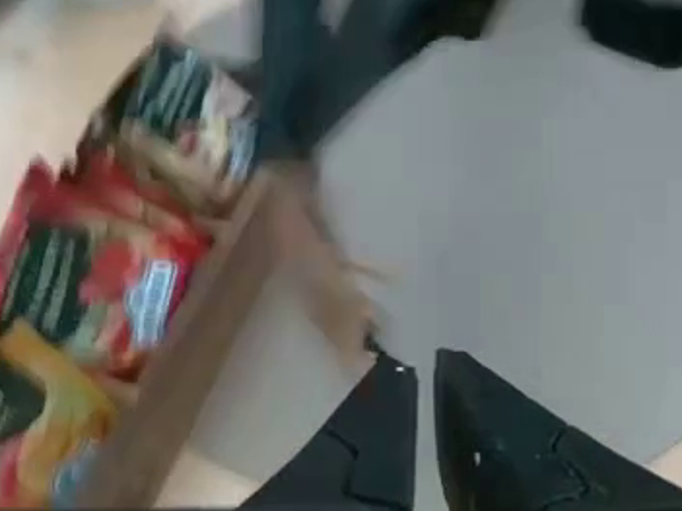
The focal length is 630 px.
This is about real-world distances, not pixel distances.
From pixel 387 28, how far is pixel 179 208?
0.155 m

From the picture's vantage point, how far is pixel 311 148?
0.134m

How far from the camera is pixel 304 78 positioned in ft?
0.423

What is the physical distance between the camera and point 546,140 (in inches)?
13.66

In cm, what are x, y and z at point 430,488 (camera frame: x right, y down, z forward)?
(3.5, 9.2, 24.7)

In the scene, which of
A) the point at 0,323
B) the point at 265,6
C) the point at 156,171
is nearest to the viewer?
the point at 265,6

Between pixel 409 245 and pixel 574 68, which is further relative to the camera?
pixel 574 68

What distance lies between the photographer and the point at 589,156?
0.338 m

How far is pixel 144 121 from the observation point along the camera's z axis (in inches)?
10.32

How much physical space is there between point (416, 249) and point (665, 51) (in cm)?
16.2

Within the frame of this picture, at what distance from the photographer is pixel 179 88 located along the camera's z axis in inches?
10.66

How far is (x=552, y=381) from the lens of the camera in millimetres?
268

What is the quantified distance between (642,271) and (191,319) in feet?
0.682

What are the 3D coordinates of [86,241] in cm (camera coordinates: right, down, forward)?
(-9.0, -0.5, 22.5)

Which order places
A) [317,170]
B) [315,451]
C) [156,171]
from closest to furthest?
[315,451] → [156,171] → [317,170]

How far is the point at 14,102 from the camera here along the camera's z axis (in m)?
0.400

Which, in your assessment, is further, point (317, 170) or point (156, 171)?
point (317, 170)

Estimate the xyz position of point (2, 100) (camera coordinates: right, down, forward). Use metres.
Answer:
(-0.213, -0.098, 0.402)

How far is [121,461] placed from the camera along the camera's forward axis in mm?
223

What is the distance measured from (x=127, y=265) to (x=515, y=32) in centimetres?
29.3

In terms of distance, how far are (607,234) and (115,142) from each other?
0.231 metres

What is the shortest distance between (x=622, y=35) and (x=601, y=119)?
19.6 centimetres

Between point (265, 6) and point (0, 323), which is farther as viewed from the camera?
point (0, 323)
